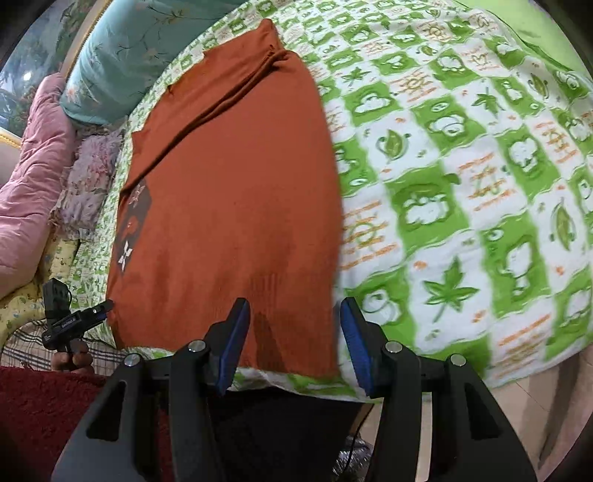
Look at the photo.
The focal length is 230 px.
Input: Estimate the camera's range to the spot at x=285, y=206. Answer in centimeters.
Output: 16.3 cm
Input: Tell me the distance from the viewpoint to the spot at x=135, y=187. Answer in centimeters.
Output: 39.0 cm
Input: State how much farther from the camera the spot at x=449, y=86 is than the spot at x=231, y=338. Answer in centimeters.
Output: 2.1 cm
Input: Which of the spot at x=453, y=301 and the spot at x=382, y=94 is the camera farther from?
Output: the spot at x=382, y=94
